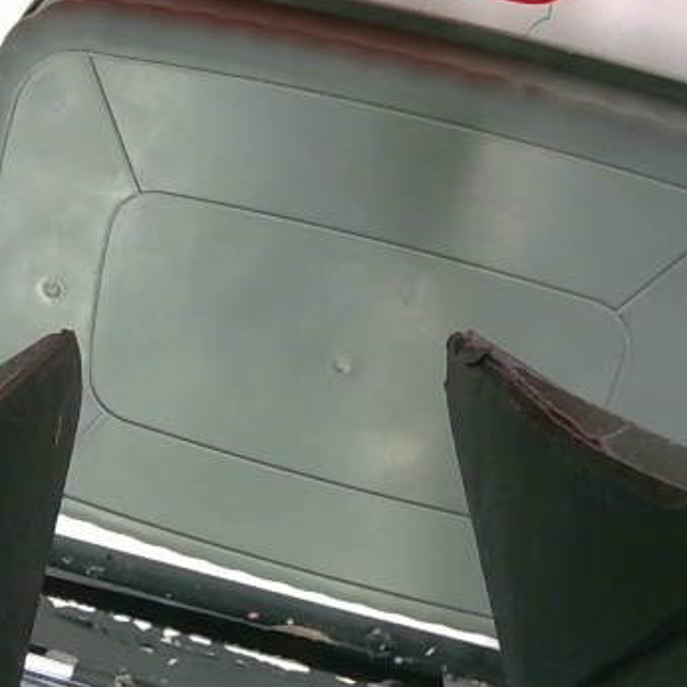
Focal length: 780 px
How far is the grey tub at [392, 280] displaced sideways from the gripper fingers, in cm?
Answer:
4.6 cm right
What's the z-distance of the grey tub at [392, 280] from the camera, in cm?
Answer:
28.3 cm
